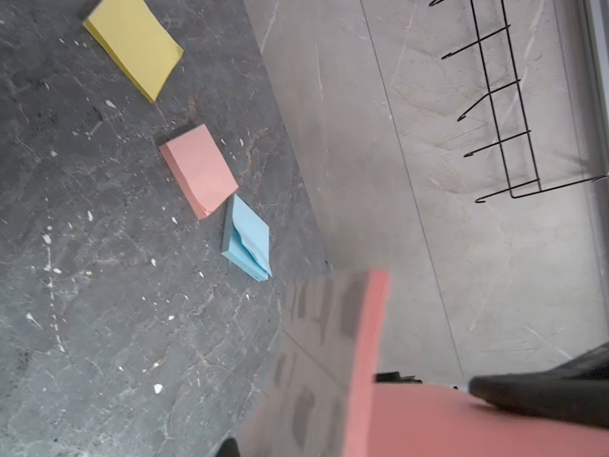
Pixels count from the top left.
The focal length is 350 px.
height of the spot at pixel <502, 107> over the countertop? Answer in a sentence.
Its height is 338 mm.
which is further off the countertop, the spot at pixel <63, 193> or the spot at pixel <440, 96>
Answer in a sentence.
The spot at pixel <440, 96> is higher.
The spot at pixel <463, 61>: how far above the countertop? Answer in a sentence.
It's 300 mm up.
